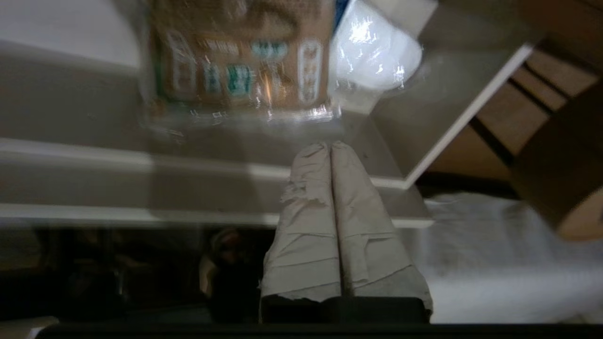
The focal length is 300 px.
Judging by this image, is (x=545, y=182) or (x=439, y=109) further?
(x=545, y=182)

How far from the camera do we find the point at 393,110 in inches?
18.55

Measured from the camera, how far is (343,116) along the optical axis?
49.4 cm

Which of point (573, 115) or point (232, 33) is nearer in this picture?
point (232, 33)

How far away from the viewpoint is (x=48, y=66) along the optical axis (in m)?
0.33

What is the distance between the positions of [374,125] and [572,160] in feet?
1.38

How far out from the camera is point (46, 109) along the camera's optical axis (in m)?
0.30

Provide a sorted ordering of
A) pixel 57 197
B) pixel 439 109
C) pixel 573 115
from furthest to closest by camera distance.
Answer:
pixel 573 115 → pixel 439 109 → pixel 57 197

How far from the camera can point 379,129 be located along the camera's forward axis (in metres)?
0.50

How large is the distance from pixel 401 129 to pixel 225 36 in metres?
0.28

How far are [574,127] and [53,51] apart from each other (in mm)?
862

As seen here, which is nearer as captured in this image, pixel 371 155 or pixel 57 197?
pixel 57 197

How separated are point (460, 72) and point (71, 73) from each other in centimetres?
45.0

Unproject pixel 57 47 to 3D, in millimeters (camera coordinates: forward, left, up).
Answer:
(342, 278, 142)

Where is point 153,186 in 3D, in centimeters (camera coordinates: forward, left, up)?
(30.1, 14.7, -1.5)

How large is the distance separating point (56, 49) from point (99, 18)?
2.95 inches

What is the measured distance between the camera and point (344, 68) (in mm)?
381

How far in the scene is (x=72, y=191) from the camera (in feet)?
0.88

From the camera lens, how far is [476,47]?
338mm

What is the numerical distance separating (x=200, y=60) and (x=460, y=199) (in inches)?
46.26

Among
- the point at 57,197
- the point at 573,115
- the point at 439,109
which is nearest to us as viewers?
the point at 57,197

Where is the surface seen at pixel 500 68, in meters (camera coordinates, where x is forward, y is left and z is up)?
(0.308, -0.207, 0.107)

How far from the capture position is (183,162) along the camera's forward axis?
0.33 meters
